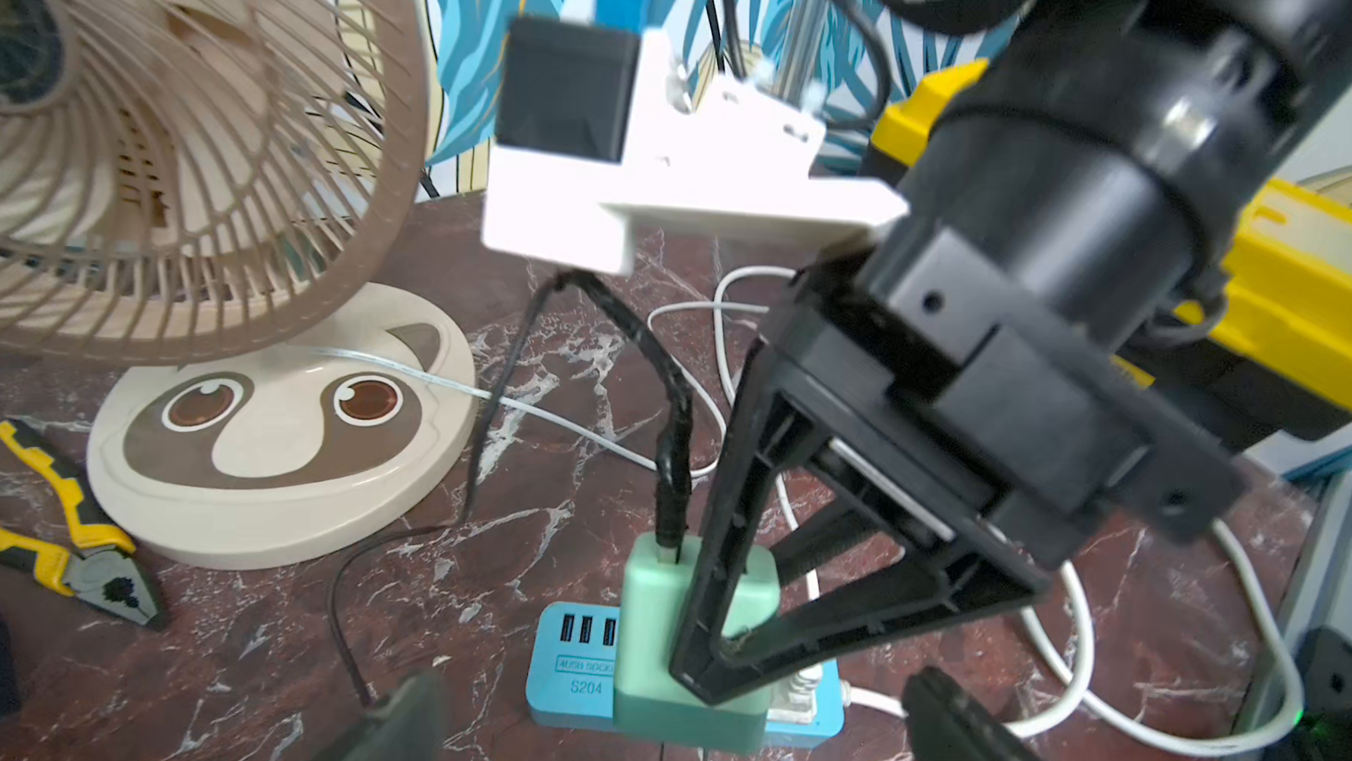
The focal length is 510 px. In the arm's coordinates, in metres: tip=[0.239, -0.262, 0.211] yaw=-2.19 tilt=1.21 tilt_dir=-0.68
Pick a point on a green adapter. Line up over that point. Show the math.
Green adapter: at (655, 710)
Going straight down, the gripper lands at: (637, 748)
Offset right in the image ≈ 0.003 m
Offset up in the image ≈ 0.006 m
Image right, in the arm's axes = (cos(yaw), sin(yaw)) = (cos(-2.19), sin(-2.19)) = (-0.580, -0.814)
Image up, in the arm's axes = (-sin(yaw), cos(yaw)) = (0.814, -0.580)
Move = offset right × image right + offset up × image up = 0.003 × (-0.580, -0.814) + 0.006 × (0.814, -0.580) = (0.003, -0.006) m
Goal = tip + move = (0.239, -0.262) + (0.003, -0.006) = (0.242, -0.268) m
Length of the move = √(0.003² + (-0.006)²) = 0.007 m
Lined up already (within 0.02 m)? 0.007 < 0.02, so yes
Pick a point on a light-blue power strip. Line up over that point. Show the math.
Light-blue power strip: at (575, 650)
Going straight down, the gripper lands at: (637, 748)
Offset right in the image ≈ -0.020 m
Offset up in the image ≈ 0.058 m
Image right, in the arm's axes = (cos(yaw), sin(yaw)) = (cos(-2.19), sin(-2.19)) = (-0.580, -0.814)
Image up, in the arm's axes = (-sin(yaw), cos(yaw)) = (0.814, -0.580)
Move = offset right × image right + offset up × image up = -0.020 × (-0.580, -0.814) + 0.058 × (0.814, -0.580) = (0.059, -0.017) m
Goal = tip + move = (0.239, -0.262) + (0.059, -0.017) = (0.298, -0.279) m
Length of the move = √(0.059² + (-0.017)²) = 0.061 m
Lined up already (within 0.02 m)? 0.061 ≥ 0.02, so no
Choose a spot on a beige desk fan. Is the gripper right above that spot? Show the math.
Beige desk fan: at (186, 102)
Going straight down, the gripper lands at: (637, 748)
Offset right in the image ≈ -0.172 m
Offset up in the image ≈ 0.161 m
Image right, in the arm's axes = (cos(yaw), sin(yaw)) = (cos(-2.19), sin(-2.19)) = (-0.580, -0.814)
Image up, in the arm's axes = (-sin(yaw), cos(yaw)) = (0.814, -0.580)
Move = offset right × image right + offset up × image up = -0.172 × (-0.580, -0.814) + 0.161 × (0.814, -0.580) = (0.231, 0.047) m
Goal = tip + move = (0.239, -0.262) + (0.231, 0.047) = (0.470, -0.215) m
Length of the move = √(0.231² + 0.047²) = 0.236 m
Lined up (within 0.02 m)? 0.236 ≥ 0.02, so no
